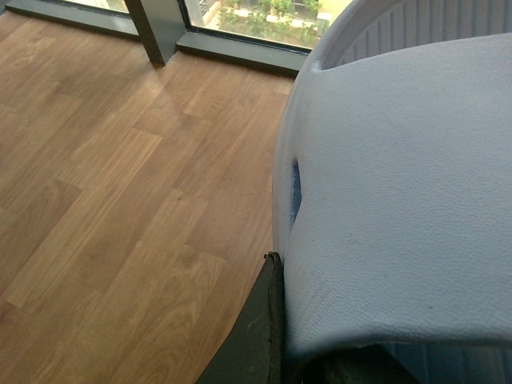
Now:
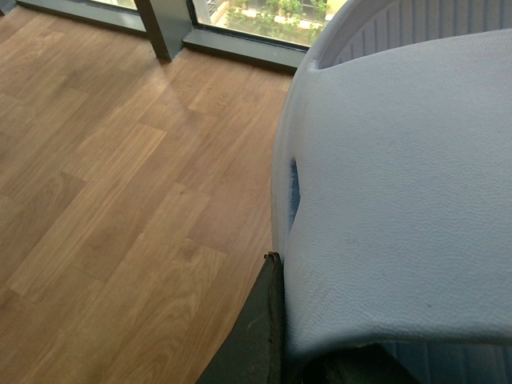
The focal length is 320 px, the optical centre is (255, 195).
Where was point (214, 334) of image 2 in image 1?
[216, 342]
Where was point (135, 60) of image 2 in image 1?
[128, 64]
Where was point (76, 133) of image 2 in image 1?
[70, 140]
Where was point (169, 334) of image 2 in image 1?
[170, 342]
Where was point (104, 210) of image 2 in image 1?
[101, 218]
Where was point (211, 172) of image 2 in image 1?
[208, 177]
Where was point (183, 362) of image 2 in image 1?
[185, 372]
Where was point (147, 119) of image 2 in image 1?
[142, 124]
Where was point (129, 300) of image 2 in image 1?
[128, 309]
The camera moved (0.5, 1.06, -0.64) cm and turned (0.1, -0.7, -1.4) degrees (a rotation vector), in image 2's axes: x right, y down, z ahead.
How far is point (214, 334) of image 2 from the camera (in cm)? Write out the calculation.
In image 1: (216, 342)
Lens distortion: small
Without the rotation = (216, 342) rotated by (-0.1, 0.7, 1.4) degrees = (216, 342)
Parallax in y = 342 - 334 = 8 px, too small to triangulate
Estimated depth ≈ 60.2 cm
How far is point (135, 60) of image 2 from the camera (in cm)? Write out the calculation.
In image 1: (128, 64)
Lens distortion: small
Without the rotation = (128, 64) rotated by (-0.1, 0.7, 1.4) degrees = (136, 62)
Parallax in y = 62 - 60 = 2 px, too small to triangulate
Estimated depth ≈ 108.6 cm
